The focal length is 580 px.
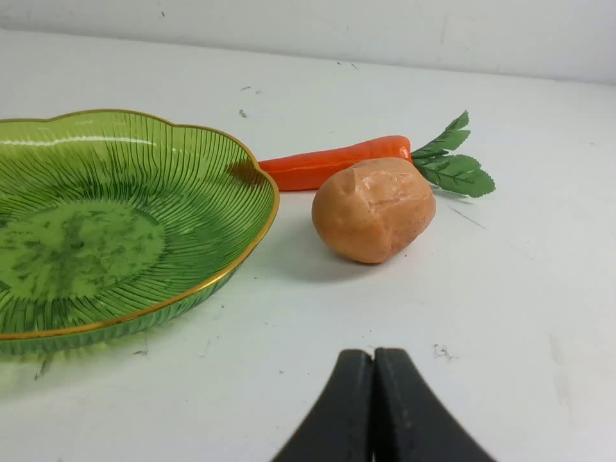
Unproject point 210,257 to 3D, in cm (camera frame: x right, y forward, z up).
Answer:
(-6.2, 37.9, -1.7)

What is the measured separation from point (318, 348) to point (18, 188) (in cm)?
25.3

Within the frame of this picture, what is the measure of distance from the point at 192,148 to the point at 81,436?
0.242 metres

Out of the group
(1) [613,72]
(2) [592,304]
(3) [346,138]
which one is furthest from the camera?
(1) [613,72]

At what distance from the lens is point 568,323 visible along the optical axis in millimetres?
351

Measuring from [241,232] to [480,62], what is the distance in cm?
50.6

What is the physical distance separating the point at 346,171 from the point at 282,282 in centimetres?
8.2

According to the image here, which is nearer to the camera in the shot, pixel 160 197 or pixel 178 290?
pixel 178 290

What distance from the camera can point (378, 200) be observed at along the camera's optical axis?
359 millimetres

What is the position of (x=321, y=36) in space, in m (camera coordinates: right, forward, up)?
(0.018, 0.743, 0.246)

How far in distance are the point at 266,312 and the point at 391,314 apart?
75mm

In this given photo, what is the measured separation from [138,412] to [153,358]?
0.035 m

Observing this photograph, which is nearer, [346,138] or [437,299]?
[437,299]

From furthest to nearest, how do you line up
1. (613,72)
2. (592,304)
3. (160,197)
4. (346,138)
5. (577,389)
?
(613,72) → (346,138) → (160,197) → (592,304) → (577,389)

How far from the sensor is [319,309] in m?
0.351

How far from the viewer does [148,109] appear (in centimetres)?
58.1

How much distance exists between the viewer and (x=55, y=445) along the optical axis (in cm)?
27.0

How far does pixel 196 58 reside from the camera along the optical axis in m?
0.719

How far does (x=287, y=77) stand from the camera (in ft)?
2.247

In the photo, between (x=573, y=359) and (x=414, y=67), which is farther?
(x=414, y=67)

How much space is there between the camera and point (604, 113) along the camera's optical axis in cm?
65.8

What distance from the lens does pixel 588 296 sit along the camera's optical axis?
37.4cm

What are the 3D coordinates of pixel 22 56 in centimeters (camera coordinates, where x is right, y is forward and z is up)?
(-31.5, 68.1, 19.3)
